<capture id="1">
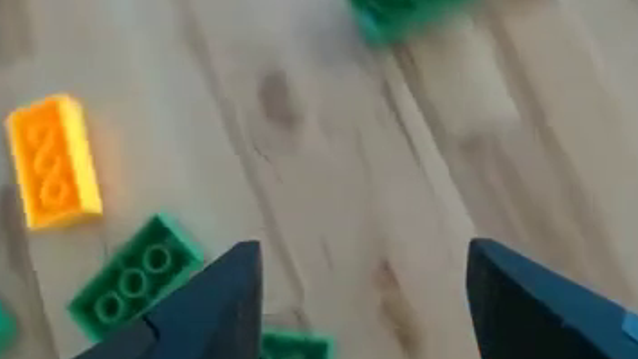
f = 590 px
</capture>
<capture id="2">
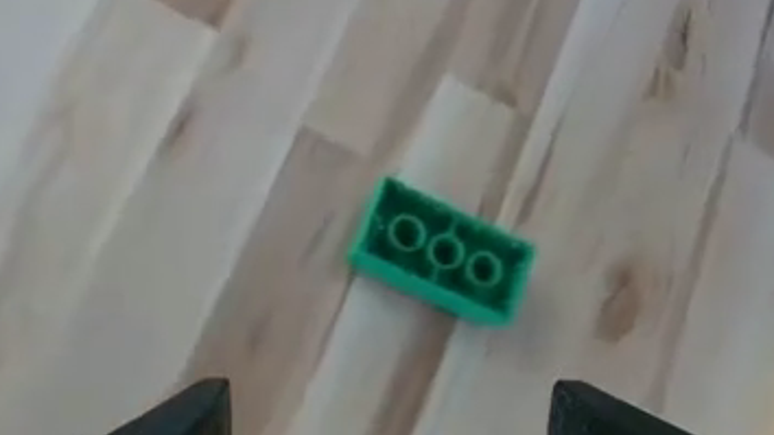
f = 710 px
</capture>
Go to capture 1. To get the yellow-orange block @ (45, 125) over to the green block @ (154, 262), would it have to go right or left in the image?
Right.
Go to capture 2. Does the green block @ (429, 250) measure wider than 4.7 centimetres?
No.
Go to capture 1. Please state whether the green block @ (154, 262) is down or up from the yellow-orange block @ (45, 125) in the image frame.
Down.
